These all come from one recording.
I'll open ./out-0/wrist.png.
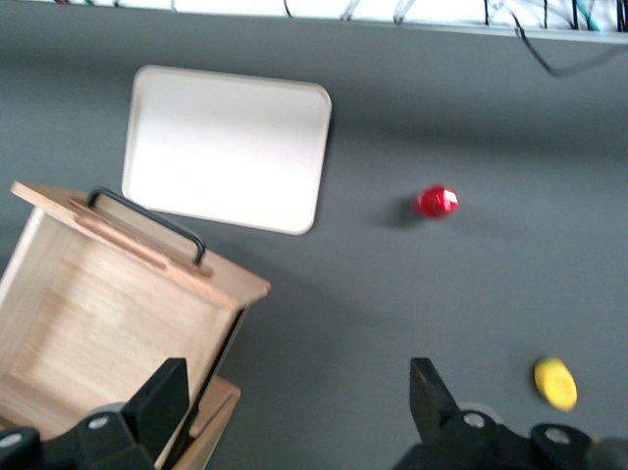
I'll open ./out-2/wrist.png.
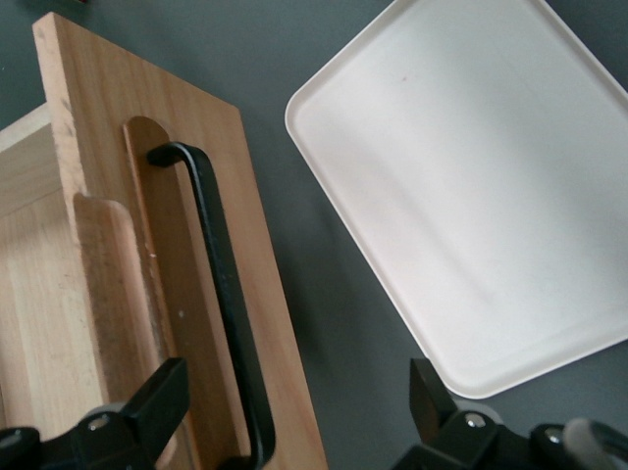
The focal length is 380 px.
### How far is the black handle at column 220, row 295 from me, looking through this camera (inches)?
6.7

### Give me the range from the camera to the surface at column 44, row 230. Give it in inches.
12.5

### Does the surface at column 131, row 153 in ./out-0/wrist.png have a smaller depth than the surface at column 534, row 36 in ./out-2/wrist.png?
no

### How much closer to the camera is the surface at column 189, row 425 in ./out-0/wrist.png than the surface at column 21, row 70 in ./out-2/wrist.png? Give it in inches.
6.9

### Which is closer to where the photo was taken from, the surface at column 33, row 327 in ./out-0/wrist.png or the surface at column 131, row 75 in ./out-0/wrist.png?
surface at column 33, row 327 in ./out-0/wrist.png

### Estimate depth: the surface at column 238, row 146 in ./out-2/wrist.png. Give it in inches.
10.9

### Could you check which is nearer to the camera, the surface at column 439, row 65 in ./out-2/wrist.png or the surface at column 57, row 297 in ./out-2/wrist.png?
surface at column 57, row 297 in ./out-2/wrist.png

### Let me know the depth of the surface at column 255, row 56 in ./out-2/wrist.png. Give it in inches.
18.4

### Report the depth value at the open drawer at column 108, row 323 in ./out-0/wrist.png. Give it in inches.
20.8

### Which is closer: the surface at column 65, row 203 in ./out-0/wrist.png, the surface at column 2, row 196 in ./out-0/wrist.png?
surface at column 65, row 203 in ./out-0/wrist.png

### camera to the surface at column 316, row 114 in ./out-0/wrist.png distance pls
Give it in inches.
27.1

